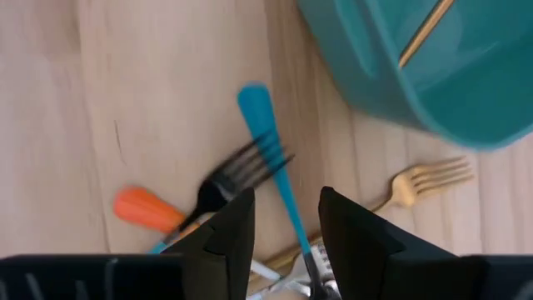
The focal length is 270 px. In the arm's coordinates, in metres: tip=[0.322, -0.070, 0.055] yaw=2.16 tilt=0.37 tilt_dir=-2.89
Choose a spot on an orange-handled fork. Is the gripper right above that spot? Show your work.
Orange-handled fork: at (148, 209)
Where the gripper would land: (268, 180)
Error right in the image ≈ -0.074 m
Error up in the image ≈ -0.017 m
Image right, in the arm's axes = (cos(yaw), sin(yaw)) = (cos(2.16), sin(2.16)) = (-0.556, 0.831)
Image up, in the arm's axes = (-sin(yaw), cos(yaw)) = (-0.831, -0.556)
Move = error right × image right + error up × image up = -0.074 × (-0.556, 0.831) + (-0.017) × (-0.831, -0.556) = (0.055, -0.052) m
New position = tip + move = (0.322, -0.070) + (0.055, -0.052) = (0.377, -0.122) m
Distance to move = √(0.055² + (-0.052)²) = 0.076 m
Lined up (within 0.02 m)? 0.076 ≥ 0.02, so no
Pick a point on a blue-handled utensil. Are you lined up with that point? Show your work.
Blue-handled utensil: at (265, 134)
Where the gripper would land: (268, 180)
Error right in the image ≈ -0.003 m
Error up in the image ≈ 0.028 m
Image right, in the arm's axes = (cos(yaw), sin(yaw)) = (cos(2.16), sin(2.16)) = (-0.556, 0.831)
Image up, in the arm's axes = (-sin(yaw), cos(yaw)) = (-0.831, -0.556)
Move = error right × image right + error up × image up = -0.003 × (-0.556, 0.831) + 0.028 × (-0.831, -0.556) = (-0.022, -0.018) m
New position = tip + move = (0.322, -0.070) + (-0.022, -0.018) = (0.300, -0.088) m
Distance to move = √((-0.022)² + (-0.018)²) = 0.028 m
Lined up (within 0.02 m)? 0.028 ≥ 0.02, so no
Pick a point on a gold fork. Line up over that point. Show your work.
Gold fork: at (420, 185)
Where the gripper would land: (268, 180)
Error right in the image ≈ 0.108 m
Error up in the image ≈ -0.006 m
Image right, in the arm's axes = (cos(yaw), sin(yaw)) = (cos(2.16), sin(2.16)) = (-0.556, 0.831)
Image up, in the arm's axes = (-sin(yaw), cos(yaw)) = (-0.831, -0.556)
Move = error right × image right + error up × image up = 0.108 × (-0.556, 0.831) + (-0.006) × (-0.831, -0.556) = (-0.055, 0.093) m
New position = tip + move = (0.322, -0.070) + (-0.055, 0.093) = (0.267, 0.023) m
Distance to move = √((-0.055)² + 0.093²) = 0.108 m
Lined up already (within 0.02 m)? 0.108 ≥ 0.02, so no
